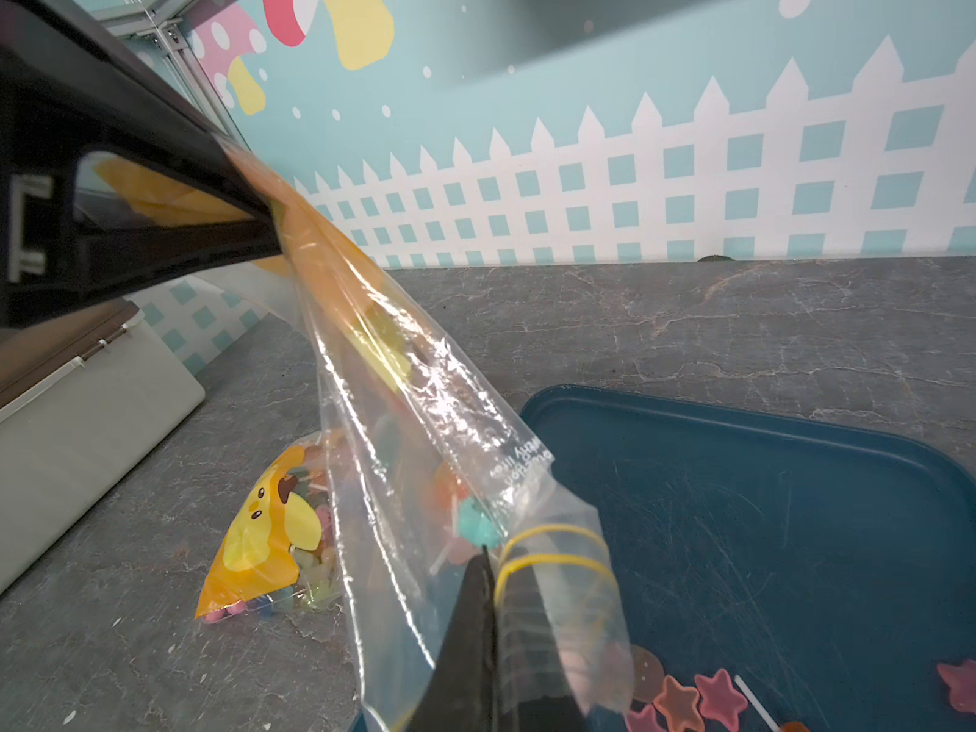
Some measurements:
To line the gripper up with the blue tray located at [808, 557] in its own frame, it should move 172 mm right and 105 mm down.
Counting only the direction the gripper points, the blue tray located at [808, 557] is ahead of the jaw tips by 93 mm.
